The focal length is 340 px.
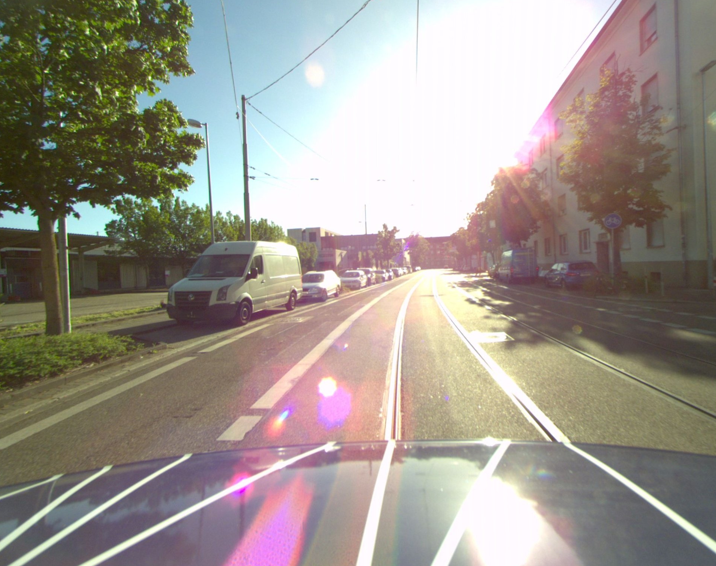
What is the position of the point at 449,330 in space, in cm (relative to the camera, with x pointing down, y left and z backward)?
(122, -242, -873)

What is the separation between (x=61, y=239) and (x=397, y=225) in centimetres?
3651

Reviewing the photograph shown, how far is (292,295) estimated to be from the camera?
14236 mm

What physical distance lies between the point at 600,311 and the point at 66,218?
13221 millimetres

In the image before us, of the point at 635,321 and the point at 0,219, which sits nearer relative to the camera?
the point at 0,219

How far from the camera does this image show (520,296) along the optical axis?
15678 mm

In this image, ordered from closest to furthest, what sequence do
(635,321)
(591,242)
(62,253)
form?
(635,321), (591,242), (62,253)

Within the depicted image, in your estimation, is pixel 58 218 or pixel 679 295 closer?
pixel 58 218

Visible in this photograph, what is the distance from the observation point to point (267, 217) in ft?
196

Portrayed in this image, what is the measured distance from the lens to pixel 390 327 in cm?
957

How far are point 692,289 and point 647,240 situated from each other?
365 centimetres

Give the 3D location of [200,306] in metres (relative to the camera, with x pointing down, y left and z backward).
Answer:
(0.59, 4.02, -9.38)

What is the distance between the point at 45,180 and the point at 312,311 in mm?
9587

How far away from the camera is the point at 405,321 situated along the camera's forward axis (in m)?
10.4

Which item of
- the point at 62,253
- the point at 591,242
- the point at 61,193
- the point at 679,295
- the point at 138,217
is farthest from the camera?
the point at 138,217

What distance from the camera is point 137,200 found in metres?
6.48

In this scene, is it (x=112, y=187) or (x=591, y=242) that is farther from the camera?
(x=591, y=242)

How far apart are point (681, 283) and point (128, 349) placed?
63.0ft

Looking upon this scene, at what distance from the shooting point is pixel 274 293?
12104mm

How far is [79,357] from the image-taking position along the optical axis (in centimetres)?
605

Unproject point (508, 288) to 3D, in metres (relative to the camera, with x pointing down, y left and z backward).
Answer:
(0.34, -9.95, -21.40)

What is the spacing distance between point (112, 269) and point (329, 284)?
1043 inches

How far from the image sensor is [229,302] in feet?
31.5
